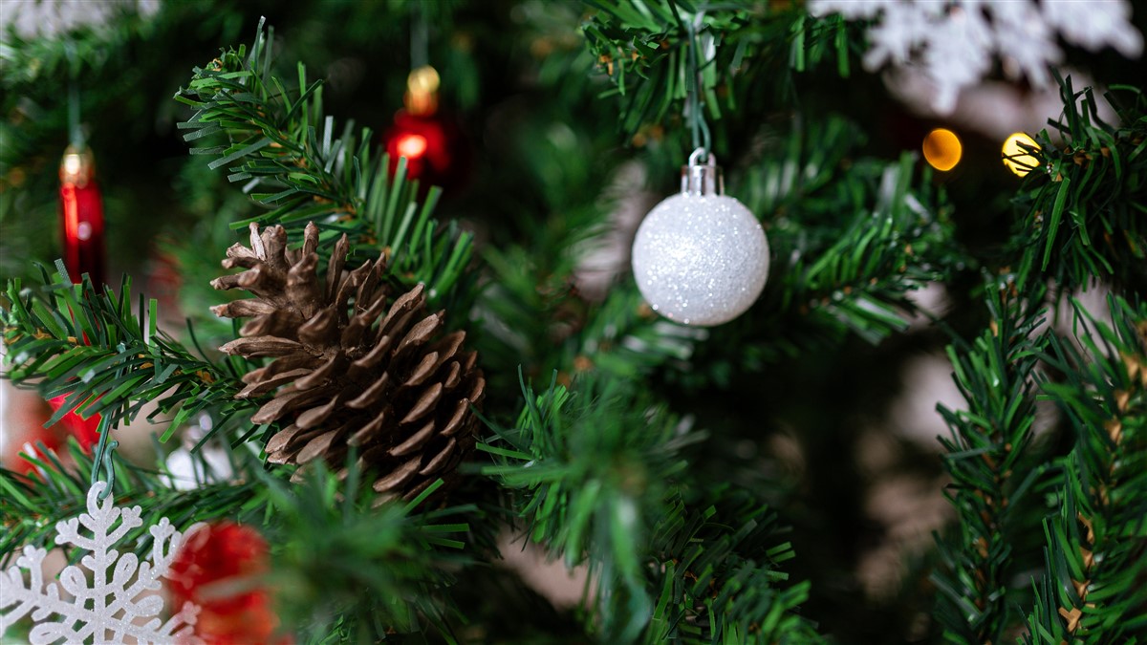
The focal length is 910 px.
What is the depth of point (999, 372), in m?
0.20
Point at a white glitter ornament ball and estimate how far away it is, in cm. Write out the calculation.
Pixel: (700, 251)
Edge pixels: (700, 150), (700, 325)
Span in the image = 325 - 150 = 175 px
Actual span ≈ 4.0 cm
Depth = focal length · actual span / span in the image = 910 · 4.0 / 175 = 20.8 cm
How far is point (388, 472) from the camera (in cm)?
18.5
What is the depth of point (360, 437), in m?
0.17
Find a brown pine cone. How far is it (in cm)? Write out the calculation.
Pixel: (351, 365)
Edge pixels: (227, 250), (457, 463)
Span in the image = √((457 - 227)² + (463 - 250)²) = 313 px
Actual span ≈ 6.2 cm
Depth = focal length · actual span / span in the image = 910 · 6.2 / 313 = 18.0 cm
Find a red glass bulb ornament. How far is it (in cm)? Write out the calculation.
Pixel: (81, 216)
Edge pixels: (75, 146), (97, 287)
Span in the image = √((97 - 75)² + (287 - 146)²) = 143 px
Actual span ≈ 3.7 cm
Depth = focal length · actual span / span in the image = 910 · 3.7 / 143 = 23.5 cm
